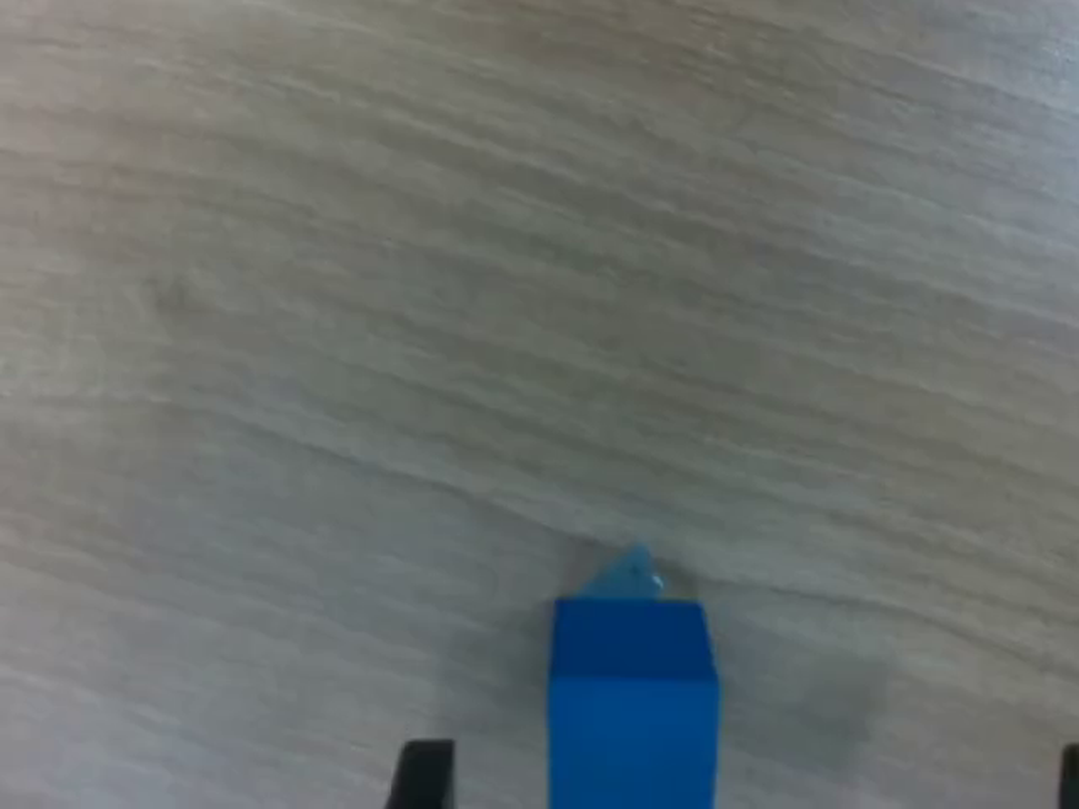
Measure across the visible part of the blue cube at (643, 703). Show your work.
Physical size ≈ 2.5 cm
Edge pixels: (548, 703), (719, 703)
Size in the image = 719 - 548 = 171 px
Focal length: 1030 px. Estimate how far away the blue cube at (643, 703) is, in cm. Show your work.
Distance from the camera = focal length · physical size / size in the image = 1030 · 2.5 / 171 = 15.1 cm
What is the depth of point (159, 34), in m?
0.155
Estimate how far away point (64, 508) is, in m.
0.178
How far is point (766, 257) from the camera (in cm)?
16.0
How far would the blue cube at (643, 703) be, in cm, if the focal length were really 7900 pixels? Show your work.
Distance from the camera = focal length · physical size / size in the image = 7900 · 2.5 / 171 = 115.5 cm
